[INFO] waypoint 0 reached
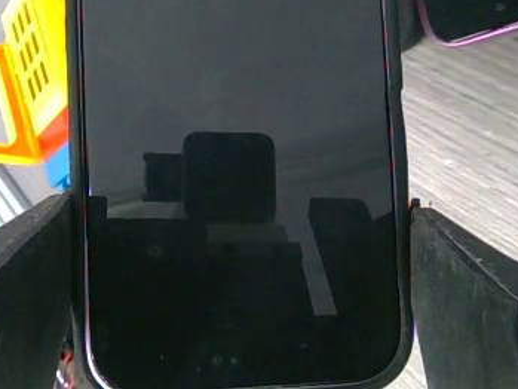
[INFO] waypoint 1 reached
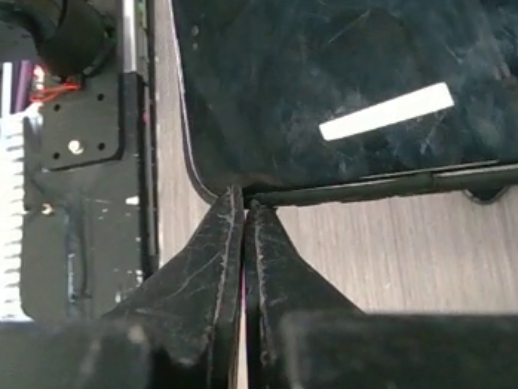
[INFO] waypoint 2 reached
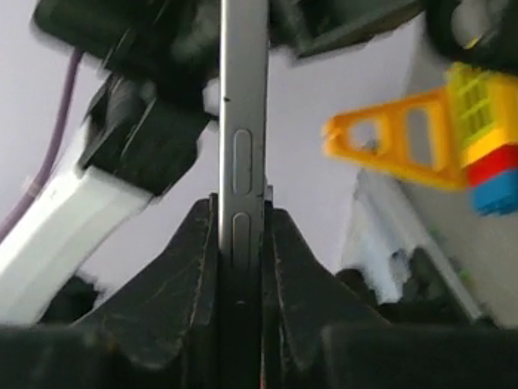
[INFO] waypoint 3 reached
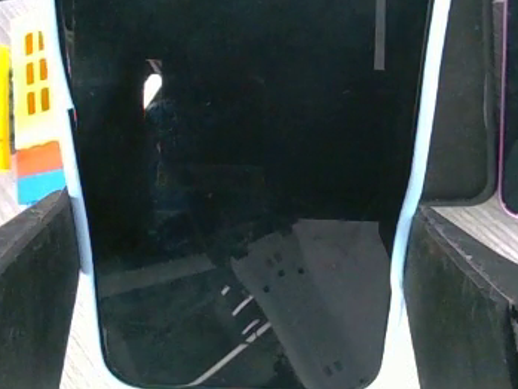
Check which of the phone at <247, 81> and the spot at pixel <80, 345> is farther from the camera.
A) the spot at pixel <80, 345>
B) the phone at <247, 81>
A)
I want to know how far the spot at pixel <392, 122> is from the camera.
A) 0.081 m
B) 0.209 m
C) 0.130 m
C)
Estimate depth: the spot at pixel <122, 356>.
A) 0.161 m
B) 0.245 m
A)
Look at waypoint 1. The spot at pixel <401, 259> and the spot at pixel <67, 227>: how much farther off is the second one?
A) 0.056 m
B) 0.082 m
B)
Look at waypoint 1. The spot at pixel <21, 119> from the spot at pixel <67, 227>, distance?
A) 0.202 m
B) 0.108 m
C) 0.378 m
B)
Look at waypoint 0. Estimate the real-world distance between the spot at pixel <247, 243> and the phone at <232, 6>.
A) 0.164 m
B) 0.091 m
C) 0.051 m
C)
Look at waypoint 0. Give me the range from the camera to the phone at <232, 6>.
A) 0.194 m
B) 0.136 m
B)
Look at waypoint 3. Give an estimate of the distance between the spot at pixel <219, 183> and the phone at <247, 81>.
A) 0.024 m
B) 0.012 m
A)
